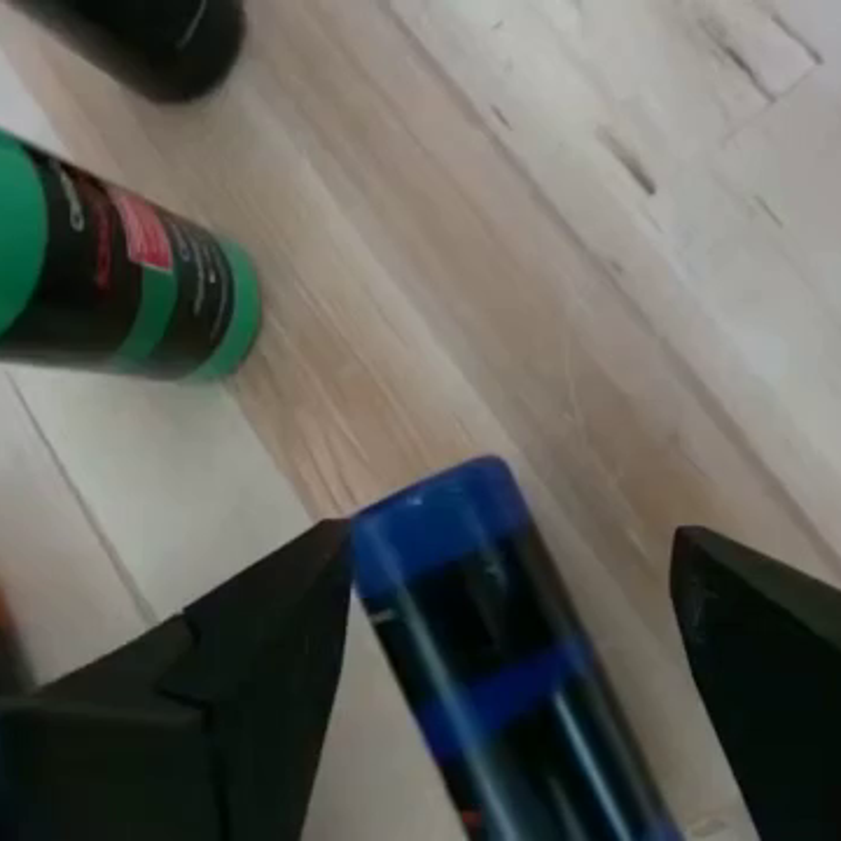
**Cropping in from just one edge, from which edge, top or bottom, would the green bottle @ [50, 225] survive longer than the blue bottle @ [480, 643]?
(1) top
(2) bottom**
(2) bottom

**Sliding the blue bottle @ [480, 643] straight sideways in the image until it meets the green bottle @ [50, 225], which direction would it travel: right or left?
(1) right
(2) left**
(2) left

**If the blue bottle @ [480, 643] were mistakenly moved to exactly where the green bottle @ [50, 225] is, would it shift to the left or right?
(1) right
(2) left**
(2) left

